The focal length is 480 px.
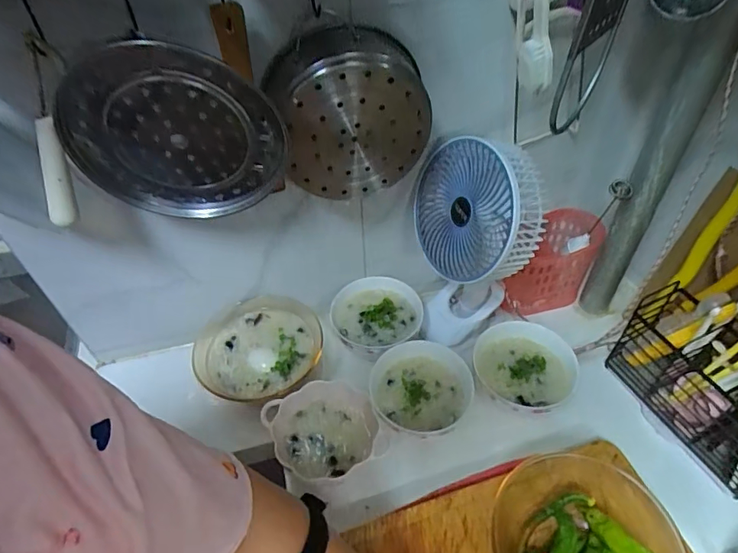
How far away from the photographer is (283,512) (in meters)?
0.345

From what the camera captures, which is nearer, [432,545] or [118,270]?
[432,545]

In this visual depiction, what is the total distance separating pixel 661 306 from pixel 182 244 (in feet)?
1.992

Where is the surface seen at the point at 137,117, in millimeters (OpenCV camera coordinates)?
(-200, -138, 418)

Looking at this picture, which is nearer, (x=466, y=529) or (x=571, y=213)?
(x=466, y=529)

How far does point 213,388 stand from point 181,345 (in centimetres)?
14.2

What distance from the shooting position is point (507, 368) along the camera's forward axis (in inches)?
24.91

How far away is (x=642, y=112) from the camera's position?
2.074 feet

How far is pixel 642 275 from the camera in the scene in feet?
2.202

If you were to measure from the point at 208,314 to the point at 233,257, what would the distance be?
0.365 feet

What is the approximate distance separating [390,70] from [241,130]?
0.472 ft

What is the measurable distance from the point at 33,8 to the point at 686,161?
2.138 ft

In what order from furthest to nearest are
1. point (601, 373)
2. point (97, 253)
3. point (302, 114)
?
point (601, 373) → point (97, 253) → point (302, 114)

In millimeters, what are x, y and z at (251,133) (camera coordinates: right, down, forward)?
(-106, -129, 436)

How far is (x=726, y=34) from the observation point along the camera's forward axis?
0.445 meters

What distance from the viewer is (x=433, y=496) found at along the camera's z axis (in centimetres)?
54.0

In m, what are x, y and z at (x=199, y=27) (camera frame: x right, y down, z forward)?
(-0.151, -0.222, 0.430)

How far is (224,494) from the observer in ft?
1.014

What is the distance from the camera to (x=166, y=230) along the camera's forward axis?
0.568 metres

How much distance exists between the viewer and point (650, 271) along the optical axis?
66.3 centimetres

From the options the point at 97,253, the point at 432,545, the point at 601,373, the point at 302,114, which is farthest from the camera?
the point at 601,373

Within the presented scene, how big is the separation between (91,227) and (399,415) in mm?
420

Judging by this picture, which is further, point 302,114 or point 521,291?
point 521,291
